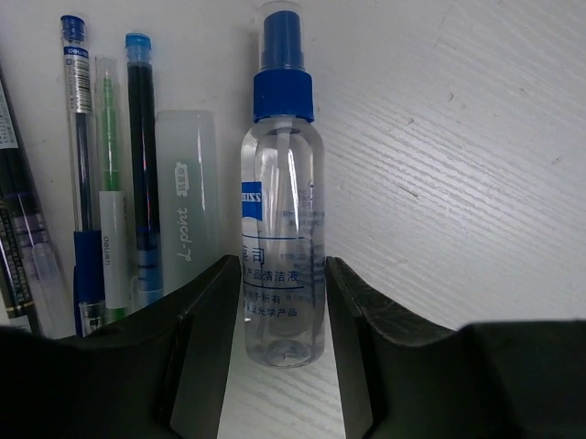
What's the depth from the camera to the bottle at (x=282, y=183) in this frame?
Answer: The camera is 12.6 cm from the bottle at (x=282, y=183).
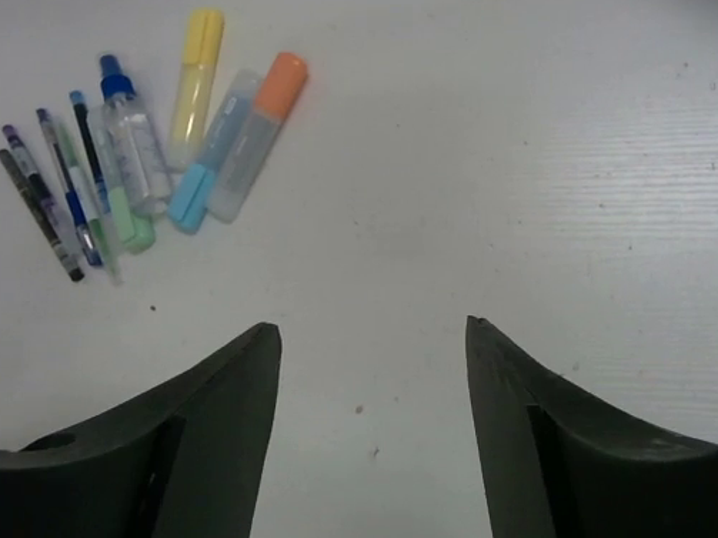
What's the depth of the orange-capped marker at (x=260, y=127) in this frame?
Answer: The camera is 39.1 cm from the orange-capped marker at (x=260, y=127).
